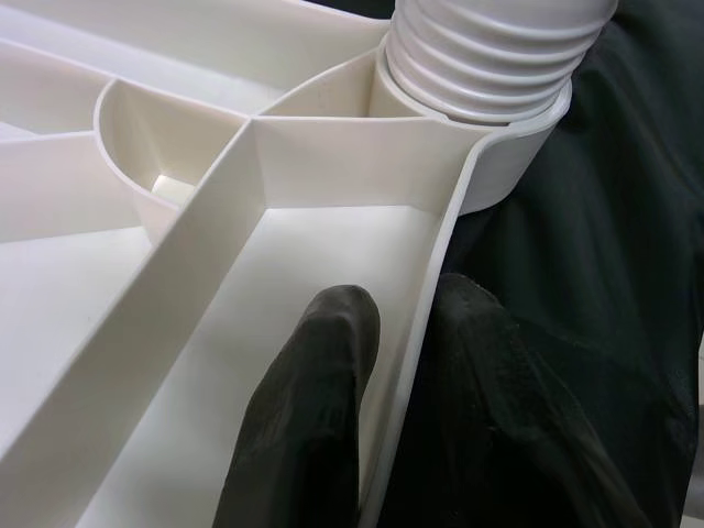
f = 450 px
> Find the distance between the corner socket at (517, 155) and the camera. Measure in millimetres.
136mm.
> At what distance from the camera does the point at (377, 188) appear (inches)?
6.0in.
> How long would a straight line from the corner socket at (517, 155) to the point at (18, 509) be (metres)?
0.145m.
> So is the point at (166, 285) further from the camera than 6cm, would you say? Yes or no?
Yes.
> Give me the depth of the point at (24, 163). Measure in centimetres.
12.5cm.
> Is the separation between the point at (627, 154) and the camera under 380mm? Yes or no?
Yes.
